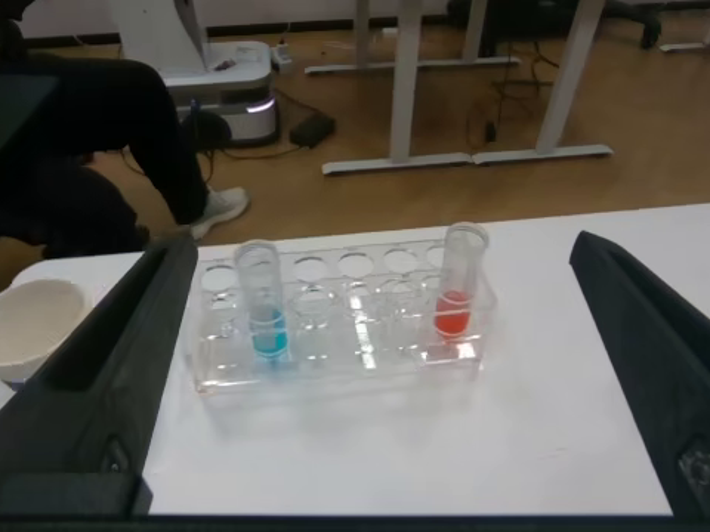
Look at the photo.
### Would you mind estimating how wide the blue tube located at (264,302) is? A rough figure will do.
28 mm.

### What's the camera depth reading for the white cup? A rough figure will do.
330 mm.

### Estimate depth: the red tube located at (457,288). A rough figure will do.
353 mm.

